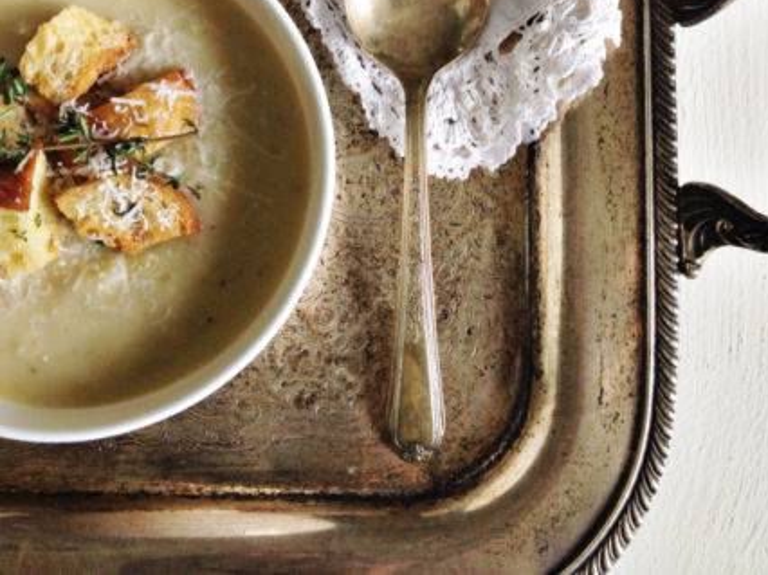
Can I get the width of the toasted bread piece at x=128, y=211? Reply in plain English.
Approximately 2.2 centimeters.
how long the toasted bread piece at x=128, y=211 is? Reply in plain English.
About 3.9 centimeters.
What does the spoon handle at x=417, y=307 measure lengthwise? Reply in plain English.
It measures roughly 11.2 centimeters.
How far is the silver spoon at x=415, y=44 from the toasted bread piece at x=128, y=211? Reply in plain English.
Just about 10.0 centimeters.
